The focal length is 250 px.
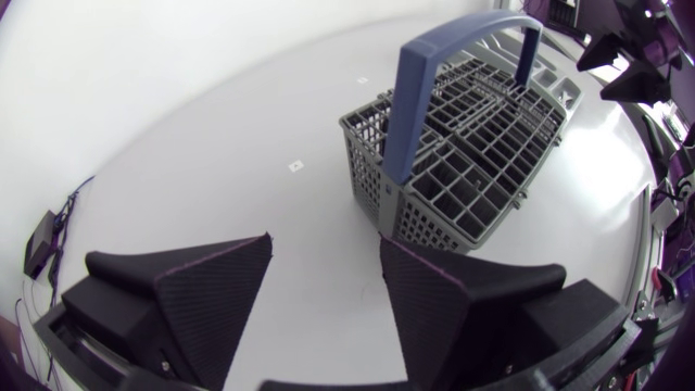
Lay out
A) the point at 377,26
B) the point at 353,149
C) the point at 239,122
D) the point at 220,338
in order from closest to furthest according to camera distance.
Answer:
the point at 220,338 → the point at 353,149 → the point at 239,122 → the point at 377,26

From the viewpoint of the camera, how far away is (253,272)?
88 mm

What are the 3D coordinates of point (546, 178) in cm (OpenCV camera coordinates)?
(31.3, 0.2, 27.0)

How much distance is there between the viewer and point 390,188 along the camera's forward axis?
0.546 ft

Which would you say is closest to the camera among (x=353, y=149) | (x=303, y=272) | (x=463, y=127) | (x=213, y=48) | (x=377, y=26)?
(x=463, y=127)

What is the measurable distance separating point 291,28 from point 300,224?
0.542 metres

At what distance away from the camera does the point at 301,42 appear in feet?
2.014

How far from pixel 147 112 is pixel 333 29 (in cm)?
56.8

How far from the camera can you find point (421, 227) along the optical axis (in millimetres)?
164

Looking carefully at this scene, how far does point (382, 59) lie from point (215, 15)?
1.339 ft

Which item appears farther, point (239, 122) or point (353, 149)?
point (239, 122)

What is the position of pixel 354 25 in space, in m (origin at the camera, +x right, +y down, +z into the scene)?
(0.053, -0.474, 0.664)

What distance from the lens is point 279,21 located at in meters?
0.534

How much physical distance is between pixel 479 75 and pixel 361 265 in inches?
9.83

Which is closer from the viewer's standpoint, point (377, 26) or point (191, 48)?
point (191, 48)

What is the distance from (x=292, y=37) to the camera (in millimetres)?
588

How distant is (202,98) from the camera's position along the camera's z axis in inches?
20.22

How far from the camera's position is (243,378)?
176mm

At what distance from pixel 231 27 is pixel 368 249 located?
0.569 m

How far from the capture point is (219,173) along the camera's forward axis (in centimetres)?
35.1

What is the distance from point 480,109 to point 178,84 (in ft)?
2.030

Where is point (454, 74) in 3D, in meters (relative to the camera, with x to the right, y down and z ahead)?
(0.128, -0.113, 0.231)

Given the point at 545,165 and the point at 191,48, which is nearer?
the point at 545,165
